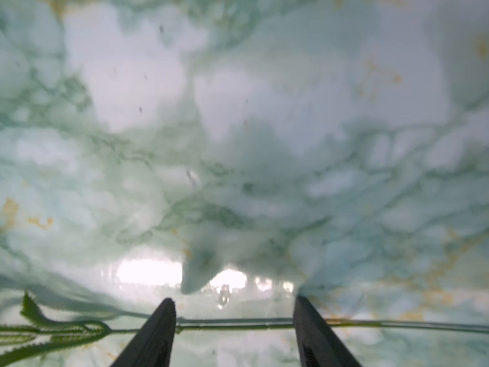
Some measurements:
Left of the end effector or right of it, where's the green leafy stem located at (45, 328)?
left

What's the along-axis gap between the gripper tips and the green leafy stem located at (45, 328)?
10 mm

